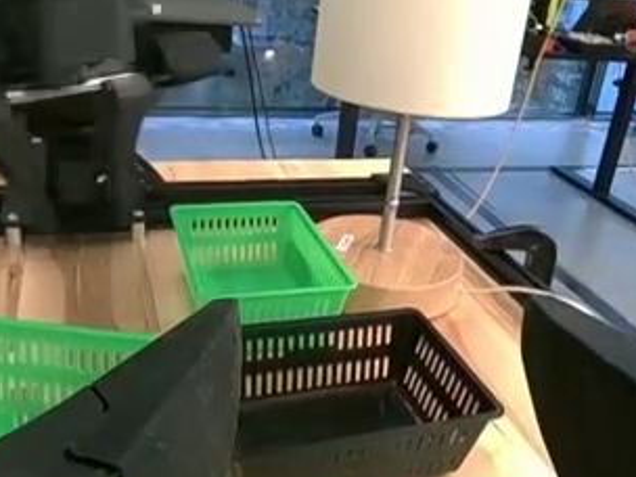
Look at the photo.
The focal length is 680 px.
What's the camera's distance to point (187, 312) (centimetres)? Answer in a sentence.
=> Seen from the camera, point (187, 312) lies at a depth of 52.2cm.
For point (595, 137) and point (634, 185), which is farther from the camera? Answer in a sentence.
=> Between point (595, 137) and point (634, 185), the object deeper in the scene is point (595, 137).
What's the z-distance of point (559, 153) from the camera (centimetres)? Answer in a sentence.
=> Point (559, 153) is at a depth of 368.0cm.
